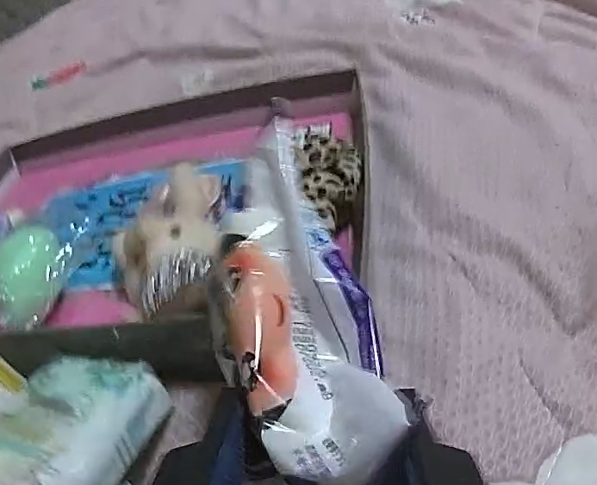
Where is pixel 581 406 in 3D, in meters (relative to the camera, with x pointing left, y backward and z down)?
(-0.098, -0.160, 0.056)

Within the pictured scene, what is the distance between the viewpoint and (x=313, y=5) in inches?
21.50

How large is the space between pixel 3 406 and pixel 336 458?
13.7 cm

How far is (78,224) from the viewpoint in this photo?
320mm

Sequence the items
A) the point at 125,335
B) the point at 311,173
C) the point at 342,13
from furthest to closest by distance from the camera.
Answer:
the point at 342,13
the point at 311,173
the point at 125,335

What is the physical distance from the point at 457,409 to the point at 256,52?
38.4cm

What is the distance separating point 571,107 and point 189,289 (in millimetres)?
263

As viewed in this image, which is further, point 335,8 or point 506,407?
point 335,8

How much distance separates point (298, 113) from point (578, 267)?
8.71 inches

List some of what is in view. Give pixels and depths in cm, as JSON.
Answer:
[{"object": "white-and-purple wipes pack", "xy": [324, 434], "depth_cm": 10.1}, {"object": "pale green tissue pack", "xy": [65, 443], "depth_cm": 14.8}]

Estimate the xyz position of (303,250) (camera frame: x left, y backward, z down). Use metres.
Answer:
(-0.001, -0.127, 0.002)

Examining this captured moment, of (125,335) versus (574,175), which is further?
(574,175)

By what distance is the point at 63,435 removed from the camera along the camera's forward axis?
5.93 inches

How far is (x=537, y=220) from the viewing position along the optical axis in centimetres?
23.5

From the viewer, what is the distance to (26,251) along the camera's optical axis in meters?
0.239

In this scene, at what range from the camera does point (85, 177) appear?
37.6cm

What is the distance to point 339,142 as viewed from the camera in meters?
0.264

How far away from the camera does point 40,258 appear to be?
0.238 metres
